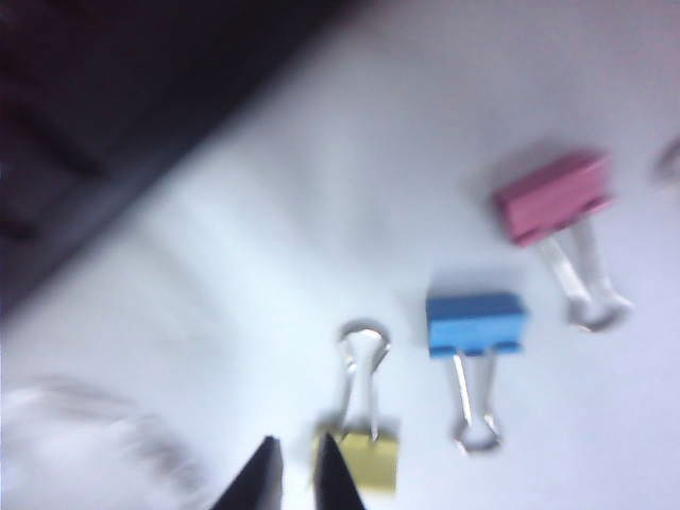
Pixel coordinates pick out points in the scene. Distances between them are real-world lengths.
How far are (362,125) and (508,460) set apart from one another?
4.25 inches

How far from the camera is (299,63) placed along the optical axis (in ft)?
0.398

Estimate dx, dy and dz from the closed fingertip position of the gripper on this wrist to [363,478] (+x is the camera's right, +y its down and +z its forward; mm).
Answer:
(14, 26, 45)

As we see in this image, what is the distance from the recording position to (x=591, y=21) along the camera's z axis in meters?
0.117

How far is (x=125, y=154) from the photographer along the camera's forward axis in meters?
0.112

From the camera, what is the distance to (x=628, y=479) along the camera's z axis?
147 millimetres

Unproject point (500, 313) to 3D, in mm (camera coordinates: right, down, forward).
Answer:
(40, 15, 127)

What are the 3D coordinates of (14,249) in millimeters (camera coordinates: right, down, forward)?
(-81, -2, 117)

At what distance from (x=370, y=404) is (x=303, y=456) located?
2.7 cm

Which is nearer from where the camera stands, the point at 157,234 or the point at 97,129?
the point at 97,129

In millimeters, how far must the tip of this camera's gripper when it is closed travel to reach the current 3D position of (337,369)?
47

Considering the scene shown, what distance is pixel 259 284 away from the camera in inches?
5.36

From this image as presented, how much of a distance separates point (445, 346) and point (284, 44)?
0.087 m

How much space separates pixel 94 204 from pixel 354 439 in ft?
0.312

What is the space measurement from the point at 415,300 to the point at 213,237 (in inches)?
2.33

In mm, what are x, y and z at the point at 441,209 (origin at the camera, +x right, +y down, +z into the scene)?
(25, -13, 130)

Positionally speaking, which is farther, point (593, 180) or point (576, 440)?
point (576, 440)

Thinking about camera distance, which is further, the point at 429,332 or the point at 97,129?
the point at 429,332

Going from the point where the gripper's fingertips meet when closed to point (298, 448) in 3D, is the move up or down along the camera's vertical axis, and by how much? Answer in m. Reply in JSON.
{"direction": "down", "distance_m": 0.021}

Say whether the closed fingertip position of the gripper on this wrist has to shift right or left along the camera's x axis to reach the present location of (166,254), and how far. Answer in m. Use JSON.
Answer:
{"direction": "left", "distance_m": 0.042}

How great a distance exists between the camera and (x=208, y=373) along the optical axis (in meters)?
0.143

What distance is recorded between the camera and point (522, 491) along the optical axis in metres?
0.149

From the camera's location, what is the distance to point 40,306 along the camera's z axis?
13.9cm

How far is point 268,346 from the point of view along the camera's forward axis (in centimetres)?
14.1

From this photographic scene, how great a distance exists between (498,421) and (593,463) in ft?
0.106
